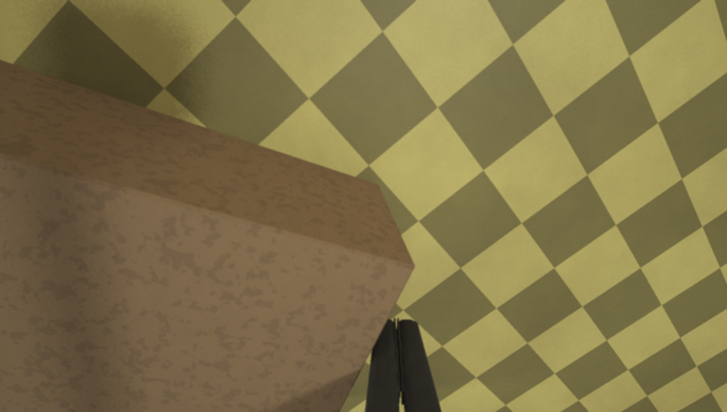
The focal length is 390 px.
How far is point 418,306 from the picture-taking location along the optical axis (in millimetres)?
200

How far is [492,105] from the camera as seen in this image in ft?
0.522

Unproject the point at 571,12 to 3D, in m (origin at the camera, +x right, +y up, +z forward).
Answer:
(0.080, 0.074, 0.148)

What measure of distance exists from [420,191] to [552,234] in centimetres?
7.5

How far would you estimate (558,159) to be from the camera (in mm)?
174

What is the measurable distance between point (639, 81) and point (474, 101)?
7.3cm

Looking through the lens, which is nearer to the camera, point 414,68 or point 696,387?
point 414,68

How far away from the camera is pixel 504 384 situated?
236 millimetres

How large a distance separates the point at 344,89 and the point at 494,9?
6.3 centimetres

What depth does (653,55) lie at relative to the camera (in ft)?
0.523

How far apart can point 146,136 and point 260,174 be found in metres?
0.036

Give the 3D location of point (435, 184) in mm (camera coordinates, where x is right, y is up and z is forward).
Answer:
(32, 9, 171)

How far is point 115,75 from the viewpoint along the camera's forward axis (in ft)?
0.444

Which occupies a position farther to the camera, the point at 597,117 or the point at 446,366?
the point at 446,366

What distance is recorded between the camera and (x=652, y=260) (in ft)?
0.685

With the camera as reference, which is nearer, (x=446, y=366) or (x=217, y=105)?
(x=217, y=105)

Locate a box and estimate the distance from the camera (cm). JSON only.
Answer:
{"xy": [178, 263], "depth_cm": 9.9}

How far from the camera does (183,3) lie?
12.9 centimetres
